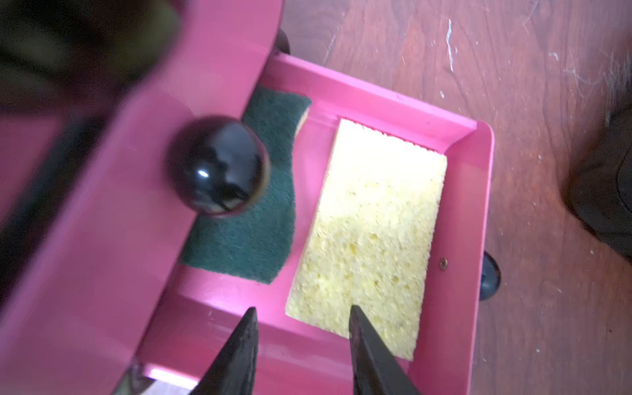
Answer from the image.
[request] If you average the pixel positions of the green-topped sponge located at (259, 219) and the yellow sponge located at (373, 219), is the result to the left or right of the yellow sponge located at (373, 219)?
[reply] Left.
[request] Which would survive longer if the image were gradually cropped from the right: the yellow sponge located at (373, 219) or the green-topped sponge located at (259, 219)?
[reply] The green-topped sponge.
